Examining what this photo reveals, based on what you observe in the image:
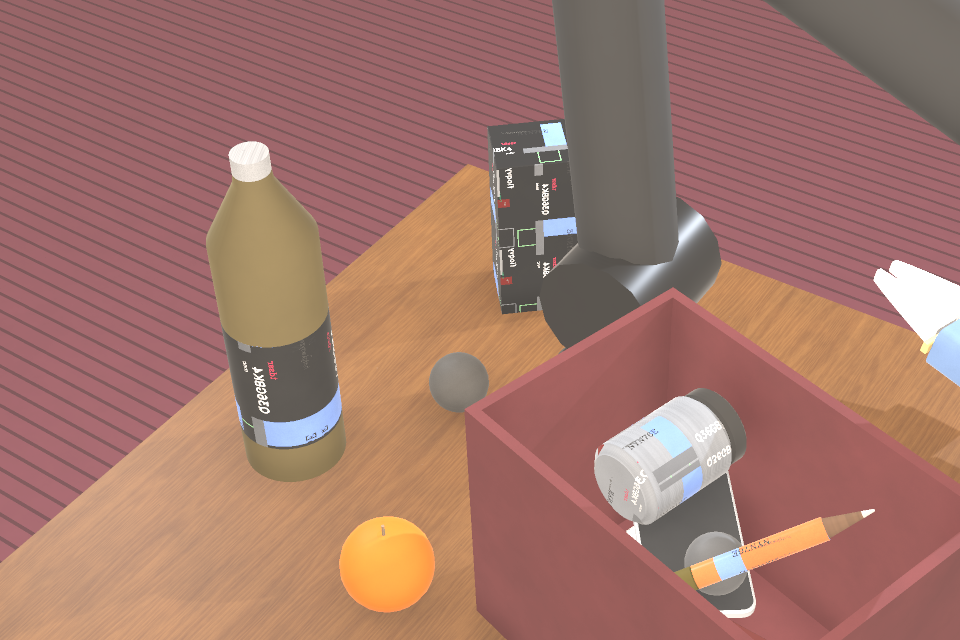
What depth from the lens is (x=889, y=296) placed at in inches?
53.39

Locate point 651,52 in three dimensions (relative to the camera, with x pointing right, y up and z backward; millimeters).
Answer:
(125, 195, -1148)

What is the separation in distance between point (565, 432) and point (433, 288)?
1.301 feet

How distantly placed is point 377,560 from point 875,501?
0.37 meters

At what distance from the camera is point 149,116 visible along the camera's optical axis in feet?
10.87

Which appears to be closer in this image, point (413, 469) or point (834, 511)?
point (834, 511)

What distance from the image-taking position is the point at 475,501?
3.758 feet

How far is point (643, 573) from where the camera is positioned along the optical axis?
38.95 inches

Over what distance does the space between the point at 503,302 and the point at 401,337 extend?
0.10 metres

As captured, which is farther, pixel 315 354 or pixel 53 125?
pixel 53 125

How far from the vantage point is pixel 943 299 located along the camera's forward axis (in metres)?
1.35

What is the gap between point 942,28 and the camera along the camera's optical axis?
98.7 cm

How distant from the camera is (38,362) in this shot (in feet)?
8.99

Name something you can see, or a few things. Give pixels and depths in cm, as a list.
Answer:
- box (529, 208): 142.4 cm
- bottle (276, 323): 123.1 cm

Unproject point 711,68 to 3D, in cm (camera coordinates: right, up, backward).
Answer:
(49.6, 53.9, -337.3)

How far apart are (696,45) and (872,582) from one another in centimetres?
245.2

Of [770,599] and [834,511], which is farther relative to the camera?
[770,599]

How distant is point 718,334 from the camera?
1148mm
